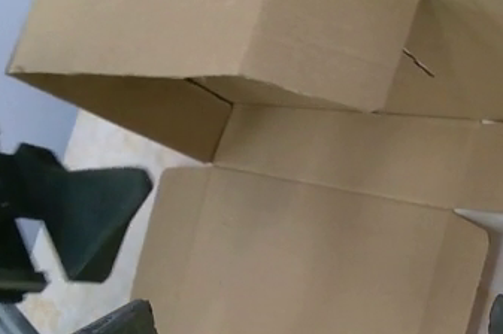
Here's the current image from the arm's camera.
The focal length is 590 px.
**how far till the fingertips are even with the plain brown cardboard box at (373, 81)
A. 2 in
B. 3 in
C. 7 in
D. 4 in**
D

**hmm, the plain brown cardboard box at (373, 81)... left of my hand or right?
A. left
B. right**
B

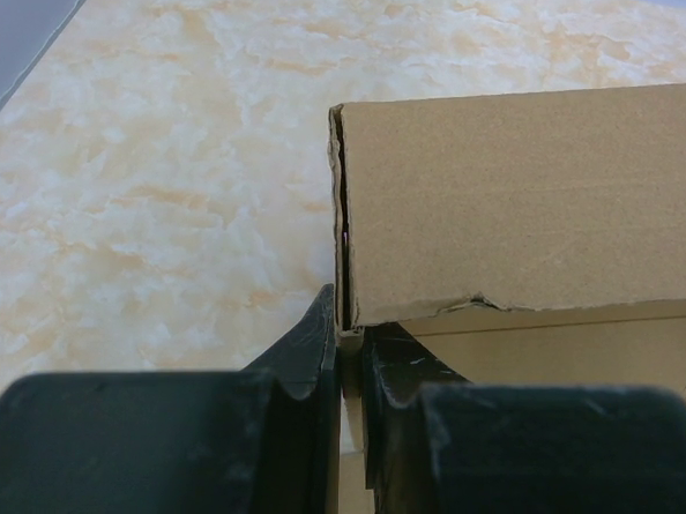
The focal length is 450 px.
**hmm, the plain brown cardboard box at (542, 222)... left of my hand or right?
A. left
B. right**
B

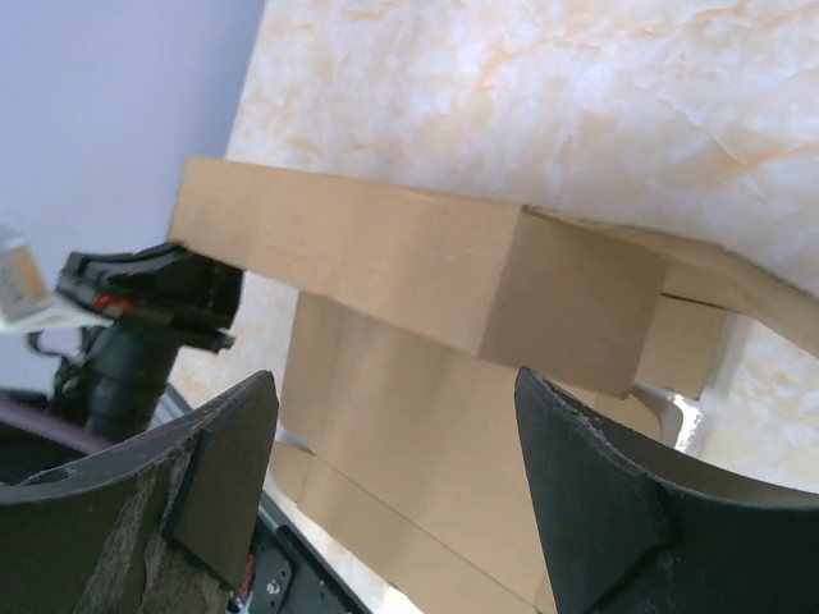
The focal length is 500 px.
**hmm, the cardboard at (416, 476)... left of my hand or right?
A. left
B. right**
B

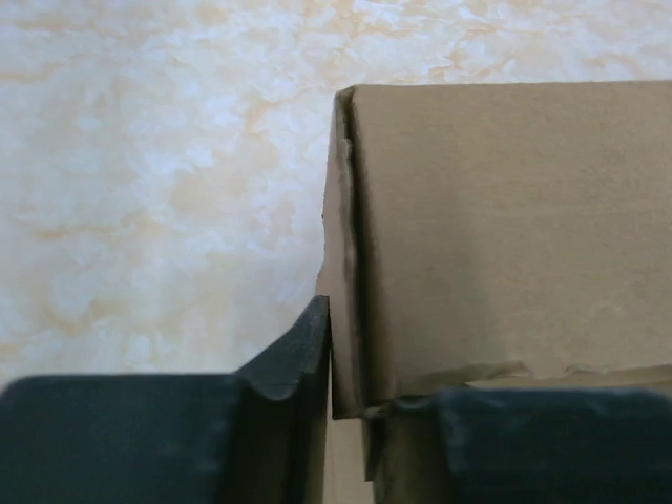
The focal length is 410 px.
**hmm, the cardboard at (498, 214)... left of my hand or right?
A. left
B. right**
B

